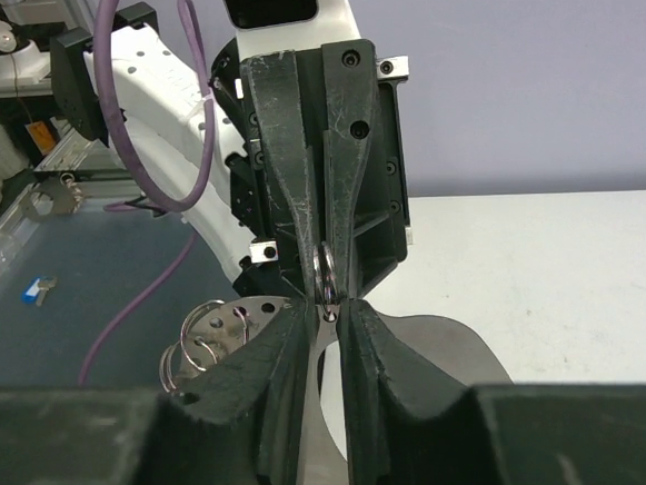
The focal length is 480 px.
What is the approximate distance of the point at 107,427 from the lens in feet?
0.11

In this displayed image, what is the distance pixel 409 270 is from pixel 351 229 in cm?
48.9

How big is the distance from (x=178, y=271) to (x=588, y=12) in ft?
2.05

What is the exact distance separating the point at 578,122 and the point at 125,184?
741 mm

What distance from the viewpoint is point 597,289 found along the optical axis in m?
0.58

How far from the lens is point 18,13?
74.8 cm

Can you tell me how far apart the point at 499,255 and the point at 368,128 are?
1.661ft

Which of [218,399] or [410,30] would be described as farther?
[410,30]

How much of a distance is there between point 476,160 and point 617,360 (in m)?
0.34

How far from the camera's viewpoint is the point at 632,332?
0.54m

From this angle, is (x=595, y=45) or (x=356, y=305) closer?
(x=356, y=305)

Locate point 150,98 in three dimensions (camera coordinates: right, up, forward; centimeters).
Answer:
(-13.8, 11.5, 39.2)

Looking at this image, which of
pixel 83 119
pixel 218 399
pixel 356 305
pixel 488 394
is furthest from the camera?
pixel 83 119

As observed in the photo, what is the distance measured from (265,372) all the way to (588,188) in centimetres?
78.2

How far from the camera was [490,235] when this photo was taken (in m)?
0.68

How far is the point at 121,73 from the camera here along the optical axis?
0.40m

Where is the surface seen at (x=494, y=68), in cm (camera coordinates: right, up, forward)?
(22.3, 22.6, 62.2)

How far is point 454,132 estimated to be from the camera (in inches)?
27.33

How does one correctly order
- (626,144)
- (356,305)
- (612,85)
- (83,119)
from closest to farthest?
1. (356,305)
2. (83,119)
3. (612,85)
4. (626,144)

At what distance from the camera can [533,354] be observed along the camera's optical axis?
532 mm

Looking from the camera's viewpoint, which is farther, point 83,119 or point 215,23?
point 215,23

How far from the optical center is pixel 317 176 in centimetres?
19.1

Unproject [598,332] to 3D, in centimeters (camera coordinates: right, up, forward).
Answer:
(31.8, -10.3, 54.2)
